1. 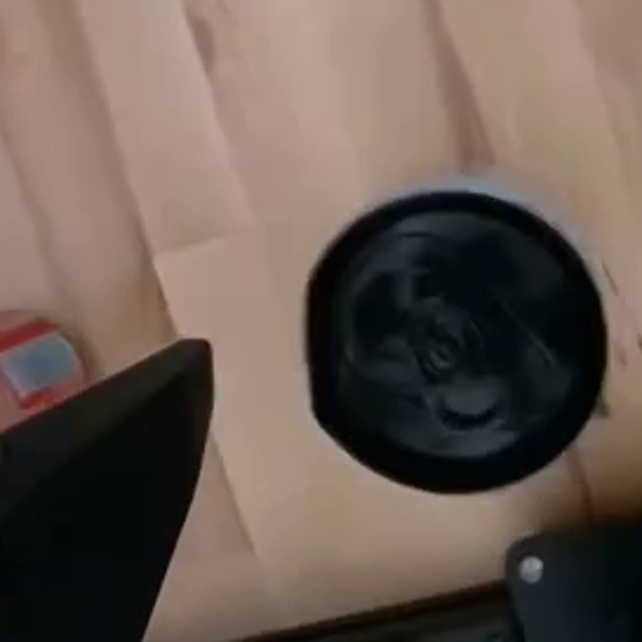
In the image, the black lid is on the right.
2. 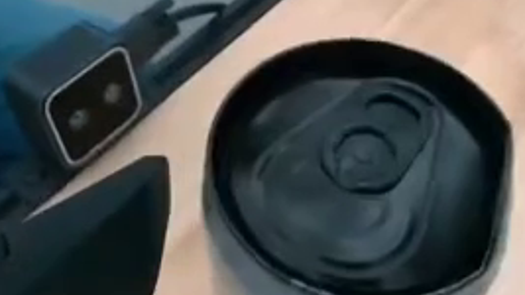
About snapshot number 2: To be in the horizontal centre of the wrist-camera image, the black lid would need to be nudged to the left.
